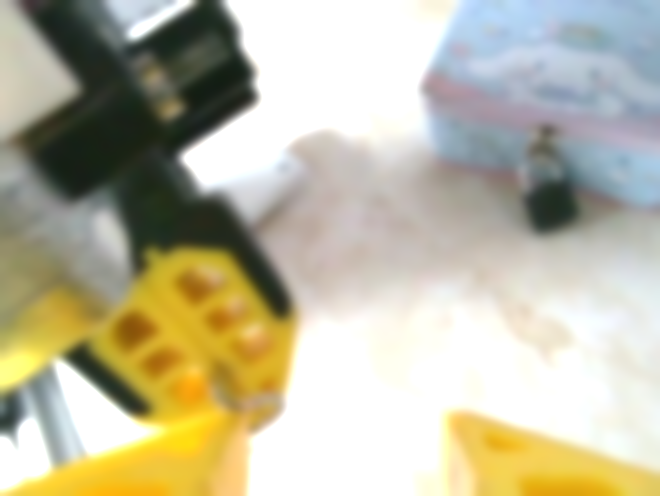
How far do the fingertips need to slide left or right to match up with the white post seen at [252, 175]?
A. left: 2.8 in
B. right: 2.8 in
A

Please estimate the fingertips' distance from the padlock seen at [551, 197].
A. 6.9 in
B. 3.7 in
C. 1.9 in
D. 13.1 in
D

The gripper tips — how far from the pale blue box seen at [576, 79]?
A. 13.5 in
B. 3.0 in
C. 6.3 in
A

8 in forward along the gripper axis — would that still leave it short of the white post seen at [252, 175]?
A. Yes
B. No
A

